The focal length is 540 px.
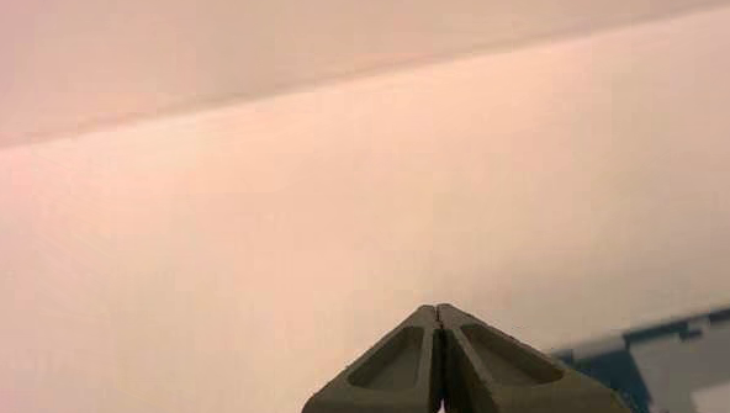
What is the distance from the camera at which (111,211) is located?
0.491m

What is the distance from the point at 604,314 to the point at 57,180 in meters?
0.493

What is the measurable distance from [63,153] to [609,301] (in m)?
0.510

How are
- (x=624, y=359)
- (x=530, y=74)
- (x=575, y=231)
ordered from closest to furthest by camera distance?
1. (x=624, y=359)
2. (x=575, y=231)
3. (x=530, y=74)

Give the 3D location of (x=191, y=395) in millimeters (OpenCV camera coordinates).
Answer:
(-129, 142, 402)

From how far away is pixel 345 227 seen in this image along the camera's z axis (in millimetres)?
449

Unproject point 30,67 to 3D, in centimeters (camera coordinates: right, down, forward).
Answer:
(-28.8, -12.0, 48.7)

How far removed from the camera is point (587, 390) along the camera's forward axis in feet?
0.269

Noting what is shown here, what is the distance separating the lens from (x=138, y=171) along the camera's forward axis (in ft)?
1.689

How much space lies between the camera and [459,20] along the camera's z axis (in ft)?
1.696

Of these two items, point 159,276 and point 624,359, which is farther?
point 159,276

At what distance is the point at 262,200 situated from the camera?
47.8cm

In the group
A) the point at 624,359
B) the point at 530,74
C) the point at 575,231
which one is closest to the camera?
the point at 624,359

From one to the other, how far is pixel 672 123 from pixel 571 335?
23.6cm

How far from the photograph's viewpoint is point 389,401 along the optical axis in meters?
0.083

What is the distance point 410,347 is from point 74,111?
0.525 m

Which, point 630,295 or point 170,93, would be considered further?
point 170,93

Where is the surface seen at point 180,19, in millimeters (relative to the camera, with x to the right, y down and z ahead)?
(-156, -159, 475)

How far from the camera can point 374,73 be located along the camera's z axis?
550 millimetres

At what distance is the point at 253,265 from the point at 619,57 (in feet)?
1.337

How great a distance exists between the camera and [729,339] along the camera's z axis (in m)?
0.336

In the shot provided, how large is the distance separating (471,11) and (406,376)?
48.2 cm

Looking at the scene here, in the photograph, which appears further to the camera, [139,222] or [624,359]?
[139,222]
